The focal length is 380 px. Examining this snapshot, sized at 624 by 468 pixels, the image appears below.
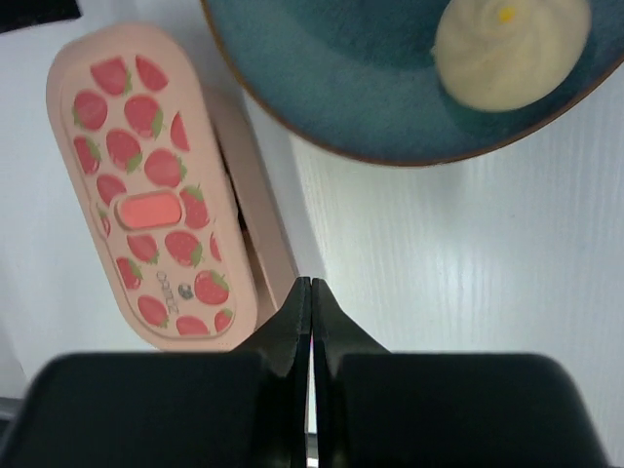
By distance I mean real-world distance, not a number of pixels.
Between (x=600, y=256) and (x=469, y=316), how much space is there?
0.253 ft

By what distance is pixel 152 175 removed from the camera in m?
0.21

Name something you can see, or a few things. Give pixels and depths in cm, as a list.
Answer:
- salmon-pink plastic lunch box (258,214): 22.8 cm

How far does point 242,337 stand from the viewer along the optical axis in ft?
0.76

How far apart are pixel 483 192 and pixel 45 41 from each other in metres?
0.31

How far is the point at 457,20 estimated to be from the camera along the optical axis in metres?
0.16

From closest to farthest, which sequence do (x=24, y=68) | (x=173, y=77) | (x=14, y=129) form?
(x=173, y=77) → (x=24, y=68) → (x=14, y=129)

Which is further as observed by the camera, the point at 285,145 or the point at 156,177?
the point at 285,145

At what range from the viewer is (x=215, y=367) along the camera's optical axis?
3.4 centimetres

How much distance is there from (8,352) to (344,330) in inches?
17.61

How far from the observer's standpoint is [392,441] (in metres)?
0.03

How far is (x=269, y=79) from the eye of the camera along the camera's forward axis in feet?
0.66

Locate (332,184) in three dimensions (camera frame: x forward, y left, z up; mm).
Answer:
(236, -10, 33)

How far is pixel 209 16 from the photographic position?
195 mm

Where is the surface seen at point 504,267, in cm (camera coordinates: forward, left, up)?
(22.2, -11.0, -1.7)

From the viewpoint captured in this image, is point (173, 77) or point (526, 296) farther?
point (526, 296)

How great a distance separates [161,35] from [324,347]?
17.6 centimetres

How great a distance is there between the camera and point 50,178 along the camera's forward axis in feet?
0.98
